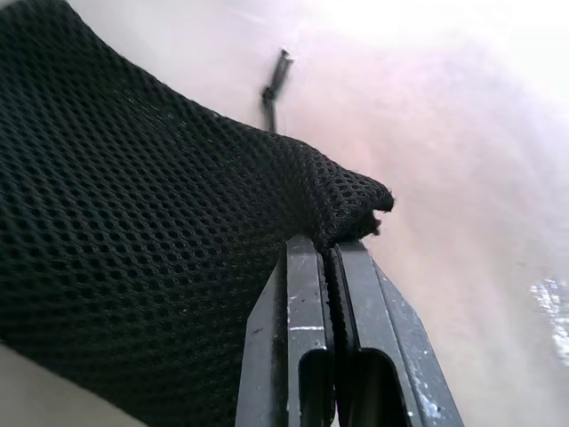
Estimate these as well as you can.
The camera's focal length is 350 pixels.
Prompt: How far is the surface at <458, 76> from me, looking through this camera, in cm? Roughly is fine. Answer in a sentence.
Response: Looking through the camera, the surface at <458, 76> is about 26 centimeters away.

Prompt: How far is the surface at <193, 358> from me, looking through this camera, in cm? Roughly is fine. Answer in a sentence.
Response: Looking through the camera, the surface at <193, 358> is about 8 centimeters away.

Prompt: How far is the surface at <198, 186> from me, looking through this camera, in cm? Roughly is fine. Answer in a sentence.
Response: Looking through the camera, the surface at <198, 186> is about 11 centimeters away.

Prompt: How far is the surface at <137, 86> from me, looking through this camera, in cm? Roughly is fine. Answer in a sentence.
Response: Looking through the camera, the surface at <137, 86> is about 11 centimeters away.

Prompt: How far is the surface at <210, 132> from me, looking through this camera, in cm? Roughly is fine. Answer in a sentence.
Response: Looking through the camera, the surface at <210, 132> is about 11 centimeters away.

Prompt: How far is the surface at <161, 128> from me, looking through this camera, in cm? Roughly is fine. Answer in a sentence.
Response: Looking through the camera, the surface at <161, 128> is about 11 centimeters away.

